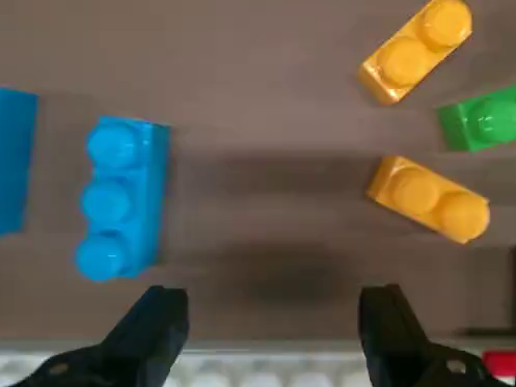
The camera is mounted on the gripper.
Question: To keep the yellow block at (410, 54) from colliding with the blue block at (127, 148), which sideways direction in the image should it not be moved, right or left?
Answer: Left

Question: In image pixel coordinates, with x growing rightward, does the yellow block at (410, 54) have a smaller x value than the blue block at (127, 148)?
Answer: No

